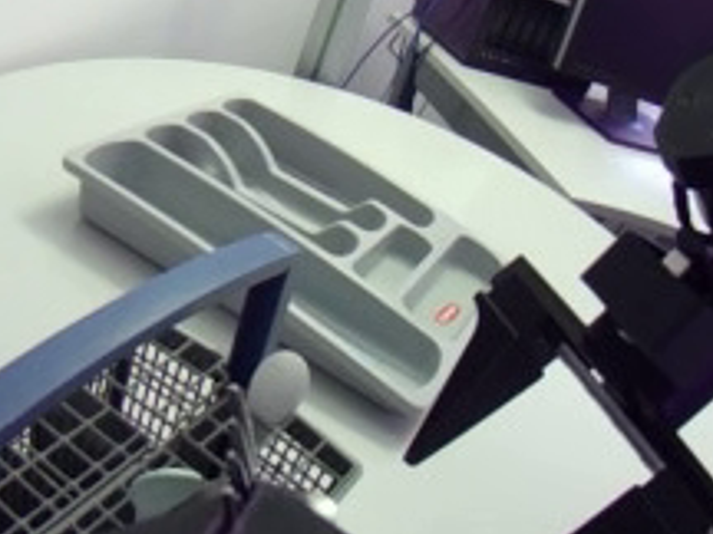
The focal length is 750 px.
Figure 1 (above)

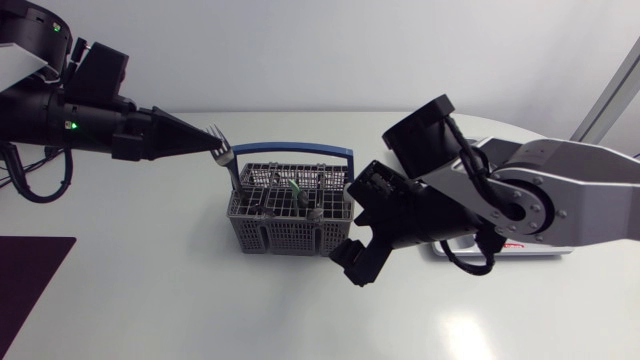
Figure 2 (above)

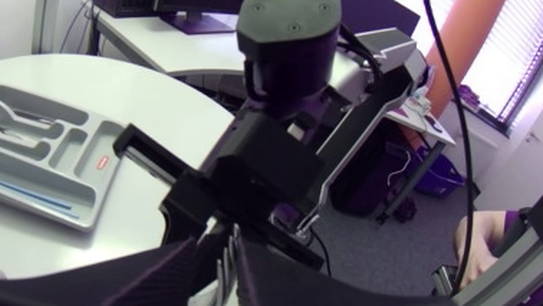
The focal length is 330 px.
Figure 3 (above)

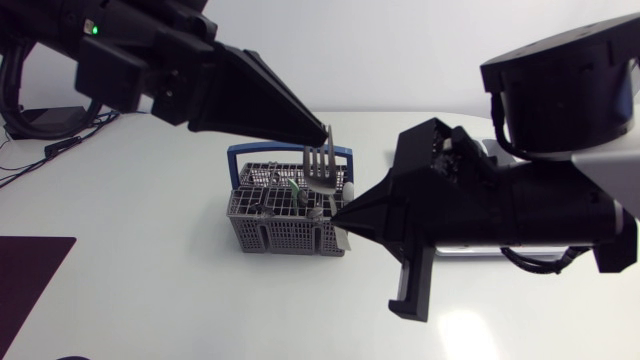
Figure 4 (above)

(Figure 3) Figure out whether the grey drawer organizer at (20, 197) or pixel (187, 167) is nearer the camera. Between the grey drawer organizer at (20, 197) and pixel (187, 167), the nearer to the camera turns out to be pixel (187, 167).
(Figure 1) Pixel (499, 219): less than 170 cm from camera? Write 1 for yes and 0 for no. 1
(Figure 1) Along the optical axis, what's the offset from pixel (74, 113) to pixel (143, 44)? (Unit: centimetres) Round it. Depth-wise, pixel (143, 44) exceeds pixel (74, 113) by 29 cm.
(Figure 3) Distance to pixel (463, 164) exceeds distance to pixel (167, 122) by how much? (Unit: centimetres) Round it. The front-to-back separation from pixel (167, 122) back to pixel (463, 164) is 234 cm.
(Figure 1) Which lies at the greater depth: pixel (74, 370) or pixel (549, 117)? Checking pixel (74, 370) against pixel (549, 117), the farther from the camera turns out to be pixel (549, 117).
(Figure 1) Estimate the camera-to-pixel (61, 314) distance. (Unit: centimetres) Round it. The camera sees pixel (61, 314) at a depth of 52 cm.
